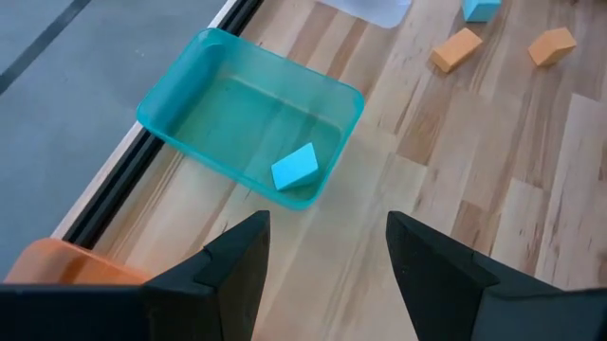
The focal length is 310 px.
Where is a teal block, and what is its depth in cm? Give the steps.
Pixel: (295, 168)
Edge pixels: (290, 153), (299, 185)
Size in the image = sqrt((299 - 290)^2 + (185 - 153)^2) = 33 px
Physical size ≈ 3.3 cm
Distance from the camera = focal length * physical size / size in the image = 310 * 3.3 / 33 = 31.0 cm
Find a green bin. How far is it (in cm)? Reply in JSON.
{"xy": [252, 119], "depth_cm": 34.7}
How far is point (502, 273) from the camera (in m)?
0.064
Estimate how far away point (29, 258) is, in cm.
24.0
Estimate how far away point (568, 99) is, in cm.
36.7
